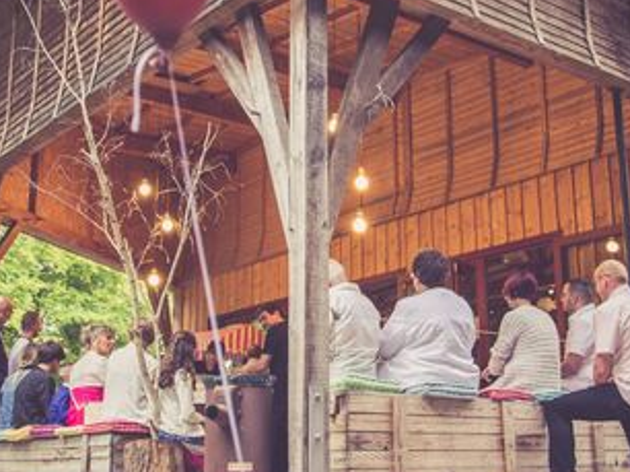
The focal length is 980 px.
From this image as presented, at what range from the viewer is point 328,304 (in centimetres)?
648

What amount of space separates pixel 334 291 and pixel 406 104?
630cm

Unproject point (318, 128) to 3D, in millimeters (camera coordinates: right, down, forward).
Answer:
(24, -743, 6842)

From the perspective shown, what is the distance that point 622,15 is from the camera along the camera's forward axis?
31.2 feet

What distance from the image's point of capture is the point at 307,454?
6.13m

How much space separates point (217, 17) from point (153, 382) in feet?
9.70

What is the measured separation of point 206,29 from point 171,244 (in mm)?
7267

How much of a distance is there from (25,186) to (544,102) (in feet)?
22.1

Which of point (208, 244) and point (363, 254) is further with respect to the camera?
point (208, 244)

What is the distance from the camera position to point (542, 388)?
719 cm

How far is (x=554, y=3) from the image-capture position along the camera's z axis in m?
8.85

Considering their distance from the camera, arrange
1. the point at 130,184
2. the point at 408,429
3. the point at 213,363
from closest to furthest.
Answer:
the point at 408,429 → the point at 213,363 → the point at 130,184

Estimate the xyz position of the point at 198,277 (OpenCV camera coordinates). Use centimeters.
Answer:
(-184, 66, 1565)

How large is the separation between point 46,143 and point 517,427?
21.2 ft

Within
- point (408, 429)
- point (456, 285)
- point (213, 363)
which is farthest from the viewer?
point (456, 285)

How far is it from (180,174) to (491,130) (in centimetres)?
510

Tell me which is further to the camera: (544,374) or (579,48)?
(579,48)

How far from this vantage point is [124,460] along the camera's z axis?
7.78 m

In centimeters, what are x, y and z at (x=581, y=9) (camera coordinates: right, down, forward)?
(249, -211, 910)

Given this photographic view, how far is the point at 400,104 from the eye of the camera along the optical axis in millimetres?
12581

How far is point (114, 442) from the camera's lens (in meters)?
7.81

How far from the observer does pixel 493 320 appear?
36.8 feet

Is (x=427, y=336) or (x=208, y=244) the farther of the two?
(x=208, y=244)
